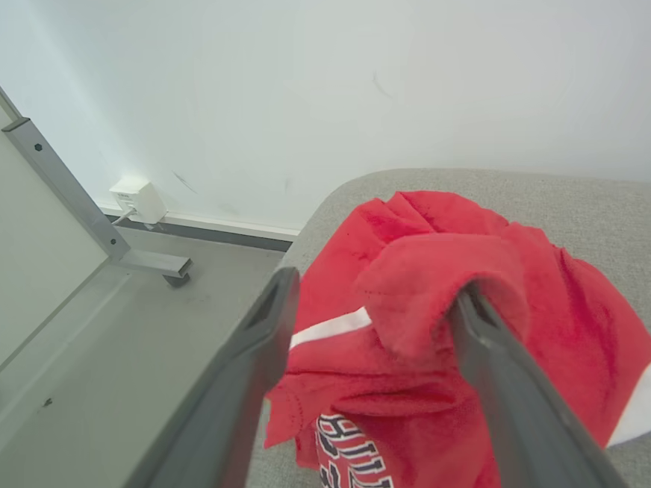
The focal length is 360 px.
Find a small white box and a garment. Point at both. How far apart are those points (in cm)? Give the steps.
Small white box: at (134, 192), depth: about 76.5 cm
Garment: at (375, 404), depth: about 13.3 cm
Difference across the image: about 53.0 cm
Depth difference = 76.5 - 13.3 = 63.2 cm
Distance = sqrt(difference across the image^2 + depth difference^2) = sqrt(53.0^2 + 63.2^2) = 82.5 cm
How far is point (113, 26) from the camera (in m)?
0.534
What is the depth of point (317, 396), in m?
0.138
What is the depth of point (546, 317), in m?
0.162
